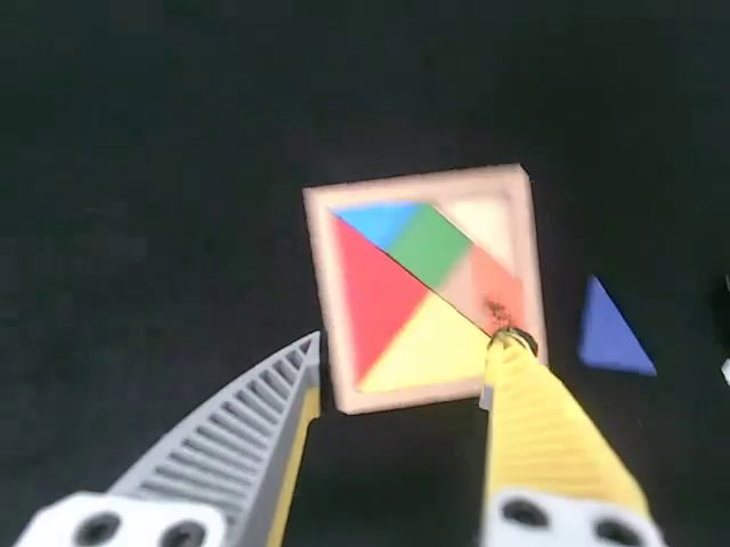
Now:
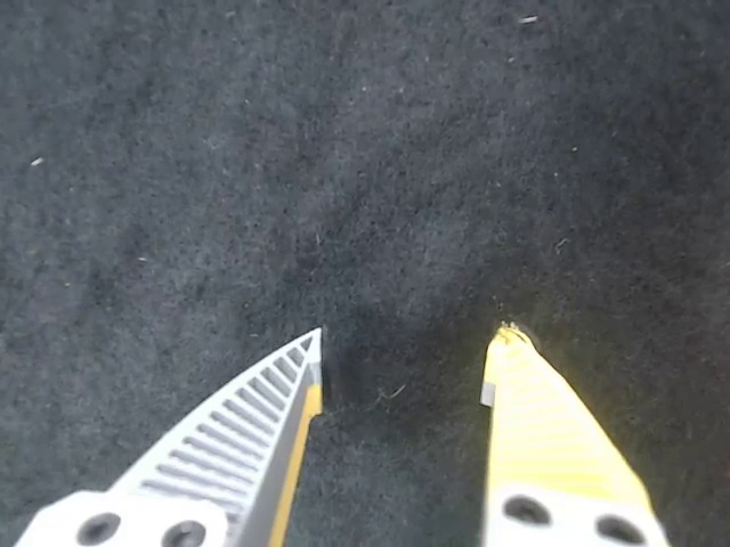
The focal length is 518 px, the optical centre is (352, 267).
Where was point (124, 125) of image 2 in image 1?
out of view
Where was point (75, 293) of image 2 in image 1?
out of view
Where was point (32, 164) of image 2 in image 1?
out of view
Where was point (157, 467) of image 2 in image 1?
on the gripper
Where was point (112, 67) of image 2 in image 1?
out of view
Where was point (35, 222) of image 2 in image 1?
out of view
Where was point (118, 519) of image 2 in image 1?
on the gripper
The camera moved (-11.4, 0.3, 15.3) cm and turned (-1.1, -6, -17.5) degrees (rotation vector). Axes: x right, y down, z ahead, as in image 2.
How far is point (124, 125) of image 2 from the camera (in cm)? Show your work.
Match in image 1: out of view, so can't triangulate
Estimated depth: about 12.9 cm
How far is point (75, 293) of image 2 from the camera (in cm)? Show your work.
Match in image 1: out of view, so can't triangulate
Estimated depth: about 13.4 cm
